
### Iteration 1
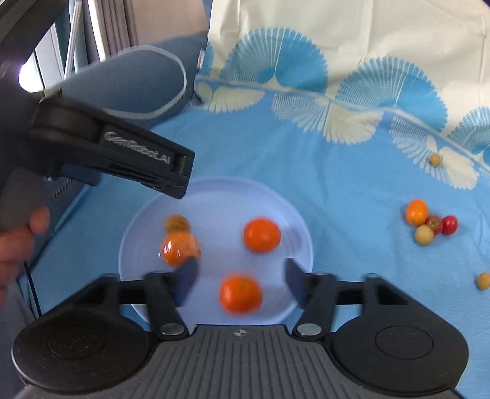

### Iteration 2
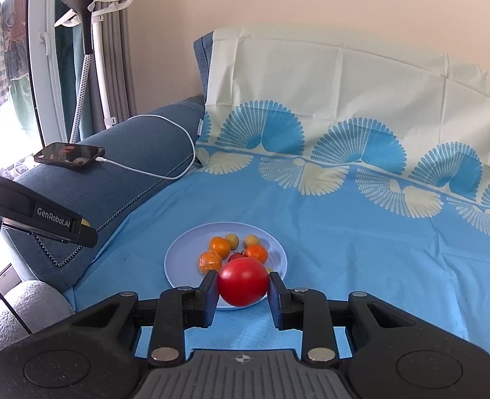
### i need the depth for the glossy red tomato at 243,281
124 mm, roughly.

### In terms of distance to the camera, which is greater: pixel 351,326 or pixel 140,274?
Pixel 140,274 is the more distant one.

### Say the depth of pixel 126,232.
The depth is 494 mm.

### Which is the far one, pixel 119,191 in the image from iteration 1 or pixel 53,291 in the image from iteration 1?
Pixel 119,191 in the image from iteration 1 is the farther one.

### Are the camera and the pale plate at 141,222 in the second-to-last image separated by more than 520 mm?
no

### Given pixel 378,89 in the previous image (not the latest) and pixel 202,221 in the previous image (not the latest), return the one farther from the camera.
Farther: pixel 378,89 in the previous image (not the latest)

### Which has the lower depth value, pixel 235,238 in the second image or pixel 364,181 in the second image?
Pixel 235,238 in the second image is closest.

